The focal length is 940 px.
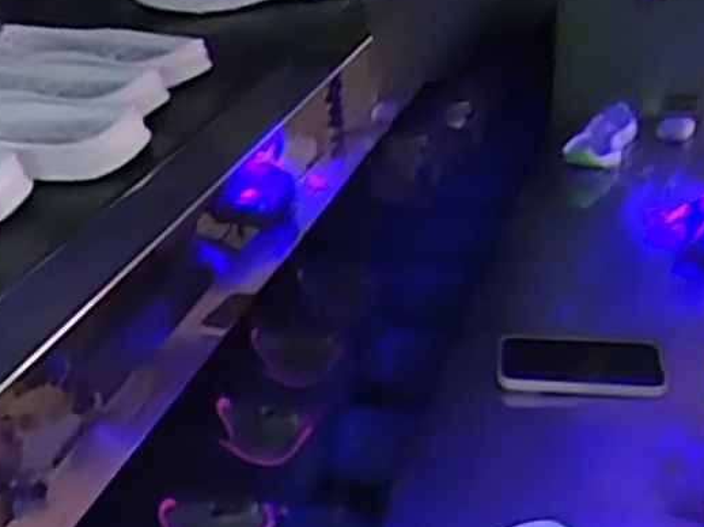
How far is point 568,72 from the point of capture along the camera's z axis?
1472 mm

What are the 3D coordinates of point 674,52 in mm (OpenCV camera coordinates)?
(528, -345, 1544)

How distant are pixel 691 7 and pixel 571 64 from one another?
0.205m

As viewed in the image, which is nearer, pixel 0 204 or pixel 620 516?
pixel 0 204

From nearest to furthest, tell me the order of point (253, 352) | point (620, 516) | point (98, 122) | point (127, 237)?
point (127, 237), point (98, 122), point (620, 516), point (253, 352)

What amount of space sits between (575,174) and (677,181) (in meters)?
0.137

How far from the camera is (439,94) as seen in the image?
4.505 ft

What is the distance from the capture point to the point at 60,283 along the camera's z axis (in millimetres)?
420

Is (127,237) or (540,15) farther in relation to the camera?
(540,15)

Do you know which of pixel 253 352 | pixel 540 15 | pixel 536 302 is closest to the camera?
pixel 253 352

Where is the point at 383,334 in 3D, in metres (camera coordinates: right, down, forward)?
(0.035, 0.079, 1.029)

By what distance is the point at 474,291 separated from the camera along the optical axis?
1.185 meters

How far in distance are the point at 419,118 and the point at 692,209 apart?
1.333 ft

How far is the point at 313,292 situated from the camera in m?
0.973

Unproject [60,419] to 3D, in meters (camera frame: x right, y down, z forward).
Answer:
(-0.265, 0.141, 0.845)

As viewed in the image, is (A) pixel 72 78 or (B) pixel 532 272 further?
(B) pixel 532 272

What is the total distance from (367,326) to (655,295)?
0.442 m

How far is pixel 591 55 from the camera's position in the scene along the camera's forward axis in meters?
1.468

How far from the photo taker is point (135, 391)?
88.8 centimetres

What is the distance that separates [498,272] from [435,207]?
4.76 inches

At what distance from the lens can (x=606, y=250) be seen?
1244 millimetres

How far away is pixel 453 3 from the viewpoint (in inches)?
47.60

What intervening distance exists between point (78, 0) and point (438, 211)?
52.8 cm
